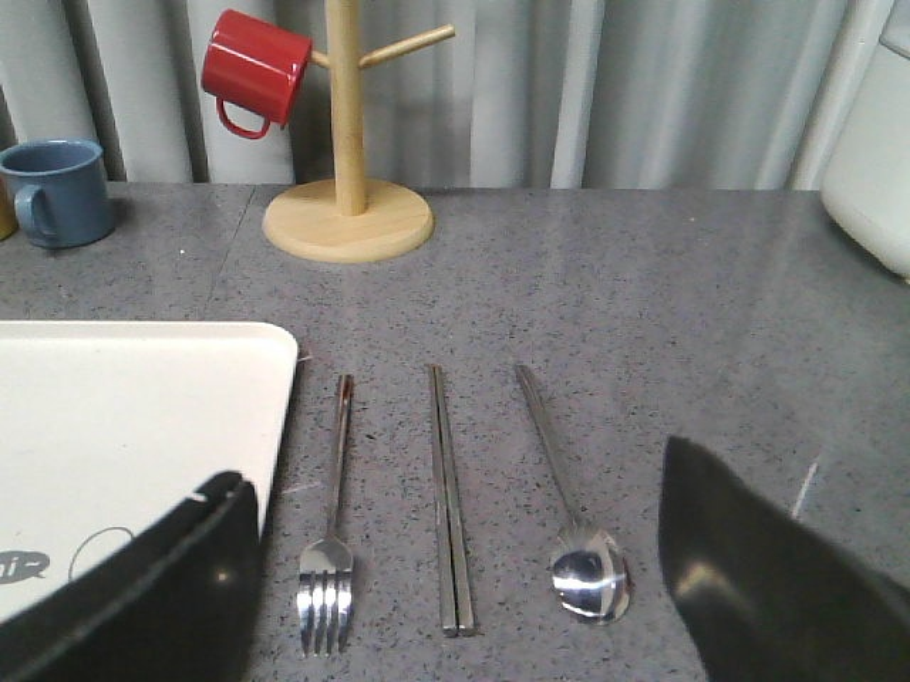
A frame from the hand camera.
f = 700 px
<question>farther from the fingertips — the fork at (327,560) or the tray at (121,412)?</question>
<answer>the tray</answer>
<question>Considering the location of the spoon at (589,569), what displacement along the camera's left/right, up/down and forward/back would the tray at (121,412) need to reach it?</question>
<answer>26 cm to the right; 6 cm down; 8 cm back</answer>
